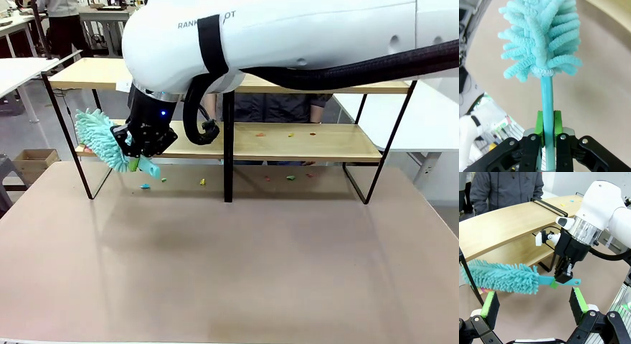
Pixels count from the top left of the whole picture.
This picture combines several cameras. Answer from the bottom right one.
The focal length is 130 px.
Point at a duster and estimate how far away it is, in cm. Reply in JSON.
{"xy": [503, 277], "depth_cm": 40.9}
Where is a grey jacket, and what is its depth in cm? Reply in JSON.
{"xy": [507, 186], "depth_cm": 78.0}
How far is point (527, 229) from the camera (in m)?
0.406
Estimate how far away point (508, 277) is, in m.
0.409
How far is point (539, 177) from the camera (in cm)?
90.0
